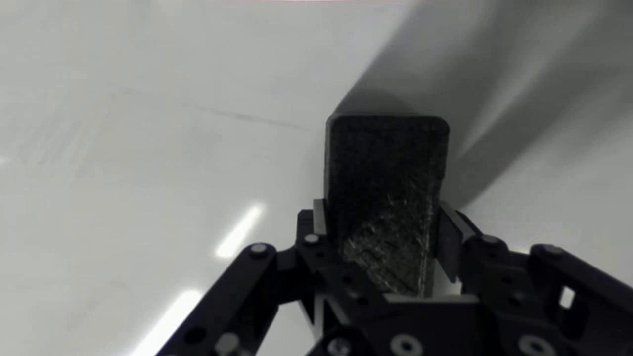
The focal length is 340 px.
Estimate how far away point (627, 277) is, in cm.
17.4
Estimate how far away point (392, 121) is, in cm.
13.7
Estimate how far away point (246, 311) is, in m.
0.096
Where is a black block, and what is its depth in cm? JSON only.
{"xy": [383, 163], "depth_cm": 14.1}
